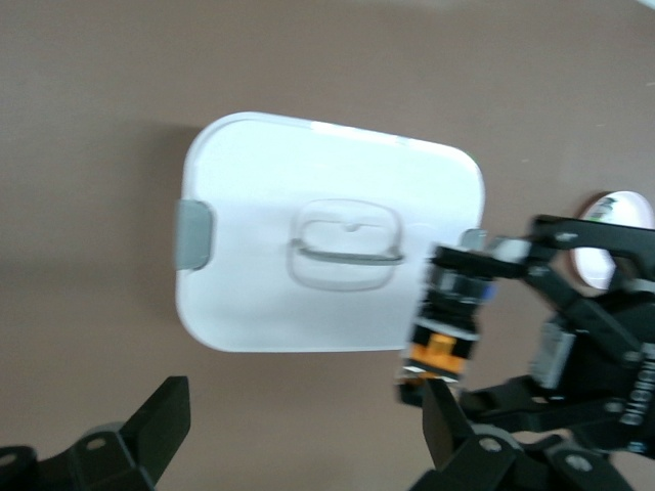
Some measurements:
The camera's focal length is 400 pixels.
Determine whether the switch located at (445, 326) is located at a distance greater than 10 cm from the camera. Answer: yes
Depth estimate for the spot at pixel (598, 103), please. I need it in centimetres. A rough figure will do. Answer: Maybe 67 cm.
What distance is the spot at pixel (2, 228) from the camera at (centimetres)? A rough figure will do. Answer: 45 cm, roughly.
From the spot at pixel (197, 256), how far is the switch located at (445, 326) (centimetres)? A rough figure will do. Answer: Approximately 26 cm.
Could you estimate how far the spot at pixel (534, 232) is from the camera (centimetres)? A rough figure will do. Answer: The depth is 18 cm.
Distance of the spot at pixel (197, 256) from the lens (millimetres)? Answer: Somewhere near 368 mm.
